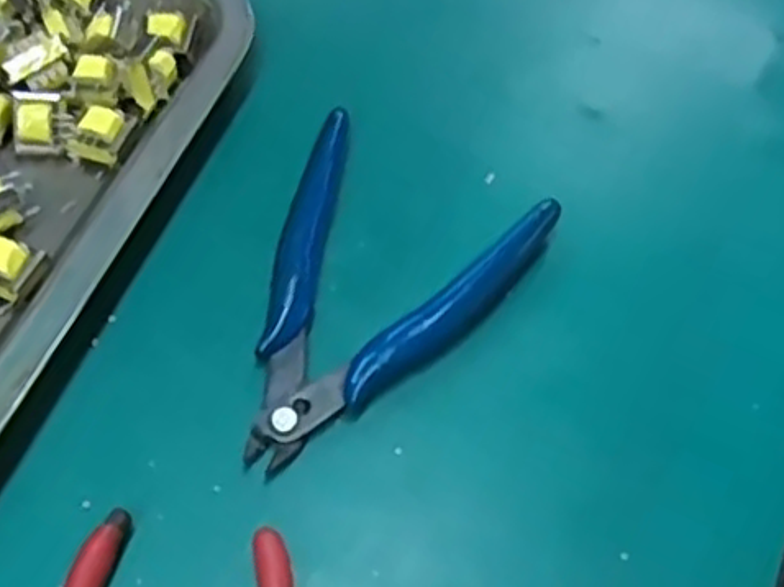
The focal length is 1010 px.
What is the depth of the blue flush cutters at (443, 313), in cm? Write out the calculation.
Edge pixels: (244, 462), (557, 204)
Actual span: about 12.3 cm
Apparent span = sqrt((557 - 244)^2 + (462 - 204)^2) = 406 px
Distance from the camera = focal length * actual span / apparent span = 1010 * 12.3 / 406 = 30.6 cm
